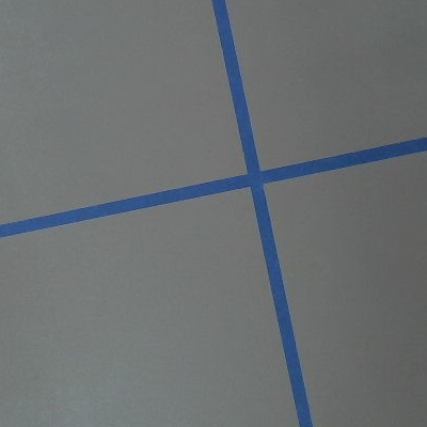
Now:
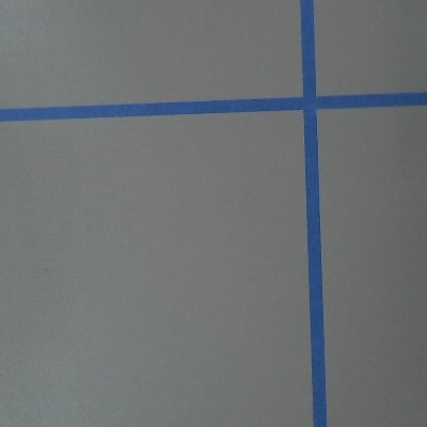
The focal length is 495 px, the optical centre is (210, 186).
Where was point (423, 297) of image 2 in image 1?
[395, 346]
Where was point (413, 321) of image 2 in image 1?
[390, 371]
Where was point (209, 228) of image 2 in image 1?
[181, 314]
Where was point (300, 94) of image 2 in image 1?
[245, 172]
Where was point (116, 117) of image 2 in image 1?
[75, 222]
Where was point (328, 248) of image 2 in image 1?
[296, 314]
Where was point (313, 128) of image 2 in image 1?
[262, 202]
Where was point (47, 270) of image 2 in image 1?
[37, 376]
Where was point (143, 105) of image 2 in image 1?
[98, 206]
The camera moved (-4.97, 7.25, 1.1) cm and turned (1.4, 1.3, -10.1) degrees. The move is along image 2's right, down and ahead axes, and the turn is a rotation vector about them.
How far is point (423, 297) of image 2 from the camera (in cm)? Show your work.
Match in image 1: (395, 346)
Lens distortion: small
With the camera's turn undone = (395, 346) rotated by (-1.4, -1.3, 10.1) degrees = (352, 387)
Disparity in y = 387 - 297 = 90 px
Pixels from centre = 387 - 186 = 201 px
Depth = (focal length * move down - pixels from centre * move ahead) / disparity = (495 * 7.25 - 201 * 1.1) / 90 = (3588.75 - 221.1) / 90 = 3367.65 / 90 = 37.4 cm
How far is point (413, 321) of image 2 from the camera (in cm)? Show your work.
Match in image 1: (390, 371)
Lens distortion: small
With the camera's turn undone = (390, 371) rotated by (-1.4, -1.3, 10.1) degrees = (343, 411)
Disparity in y = 411 - 321 = 90 px
Pixels from centre = 411 - 186 = 225 px
Depth = (focal length * move down - pixels from centre * move ahead) / disparity = (495 * 7.25 - 225 * 1.1) / 90 = (3588.75 - 247.5) / 90 = 3341.25 / 90 = 37.1 cm
